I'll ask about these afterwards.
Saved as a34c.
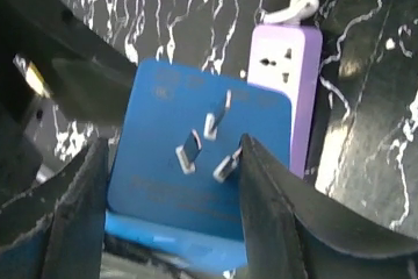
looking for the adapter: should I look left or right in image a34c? right
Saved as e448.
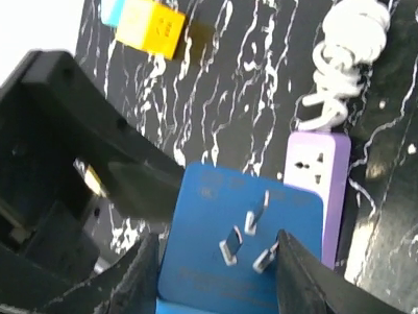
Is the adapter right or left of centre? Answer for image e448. right
